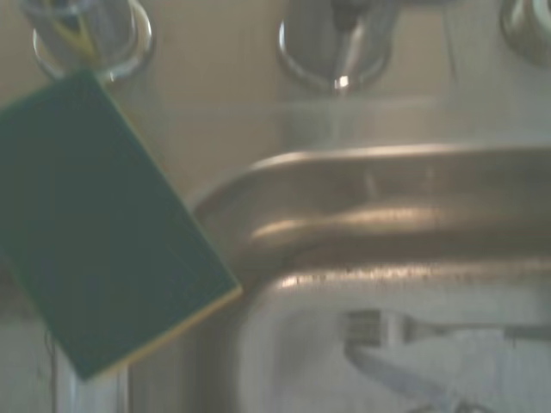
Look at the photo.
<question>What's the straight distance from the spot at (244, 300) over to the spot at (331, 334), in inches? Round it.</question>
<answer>It's about 3 inches.</answer>
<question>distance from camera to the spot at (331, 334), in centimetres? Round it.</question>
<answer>Around 40 centimetres.</answer>
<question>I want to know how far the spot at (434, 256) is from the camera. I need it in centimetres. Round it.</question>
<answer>Roughly 40 centimetres.</answer>
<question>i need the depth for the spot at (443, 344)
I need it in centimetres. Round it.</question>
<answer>40 centimetres from the camera.</answer>
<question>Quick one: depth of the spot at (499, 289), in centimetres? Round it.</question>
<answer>Depth: 41 centimetres.</answer>
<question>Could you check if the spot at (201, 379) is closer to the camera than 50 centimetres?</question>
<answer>yes</answer>
